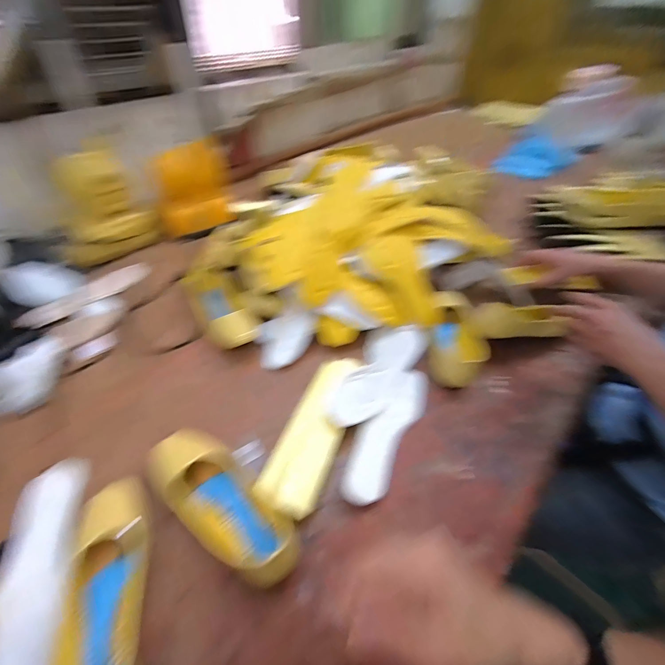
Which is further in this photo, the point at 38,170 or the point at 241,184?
the point at 241,184

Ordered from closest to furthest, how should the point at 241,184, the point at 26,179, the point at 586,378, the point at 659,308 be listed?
the point at 586,378 → the point at 659,308 → the point at 26,179 → the point at 241,184

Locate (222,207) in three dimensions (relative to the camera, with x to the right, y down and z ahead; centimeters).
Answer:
(-30.0, -34.1, 90.3)

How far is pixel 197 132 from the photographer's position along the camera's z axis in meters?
1.006

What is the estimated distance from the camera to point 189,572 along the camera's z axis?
0.397m

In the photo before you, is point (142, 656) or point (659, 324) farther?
point (659, 324)

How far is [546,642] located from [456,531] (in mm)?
219

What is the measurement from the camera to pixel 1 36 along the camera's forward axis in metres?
0.612

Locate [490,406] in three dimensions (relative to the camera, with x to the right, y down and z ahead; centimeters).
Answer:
(27.4, 12.9, 57.4)

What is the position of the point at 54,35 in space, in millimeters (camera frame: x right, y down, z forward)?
(-541, -577, 643)

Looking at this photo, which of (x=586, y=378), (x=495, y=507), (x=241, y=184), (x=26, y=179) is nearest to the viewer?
(x=495, y=507)

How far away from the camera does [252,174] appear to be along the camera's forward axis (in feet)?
4.107

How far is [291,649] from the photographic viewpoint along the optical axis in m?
0.359

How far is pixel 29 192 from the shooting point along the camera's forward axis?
2.737 ft

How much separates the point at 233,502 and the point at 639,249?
3.395 feet

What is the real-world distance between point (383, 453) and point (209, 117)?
42.45 inches

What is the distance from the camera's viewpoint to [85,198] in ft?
2.493

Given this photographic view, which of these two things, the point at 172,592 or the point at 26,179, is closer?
the point at 172,592

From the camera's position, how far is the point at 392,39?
1571mm

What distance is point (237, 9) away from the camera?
1577 mm

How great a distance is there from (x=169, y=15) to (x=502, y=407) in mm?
1206

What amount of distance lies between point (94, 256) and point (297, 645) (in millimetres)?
874

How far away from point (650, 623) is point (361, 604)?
37.85 inches
